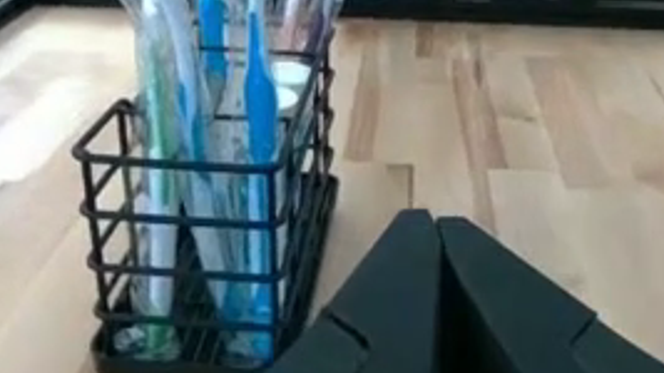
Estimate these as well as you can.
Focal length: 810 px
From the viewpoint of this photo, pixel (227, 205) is 31 centimetres away.
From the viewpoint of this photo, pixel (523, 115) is 58 centimetres away.
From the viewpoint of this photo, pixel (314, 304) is 39 centimetres away.
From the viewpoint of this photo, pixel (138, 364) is 34 centimetres away.
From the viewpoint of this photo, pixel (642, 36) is 71 centimetres away.
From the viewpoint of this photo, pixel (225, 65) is 31 centimetres away.
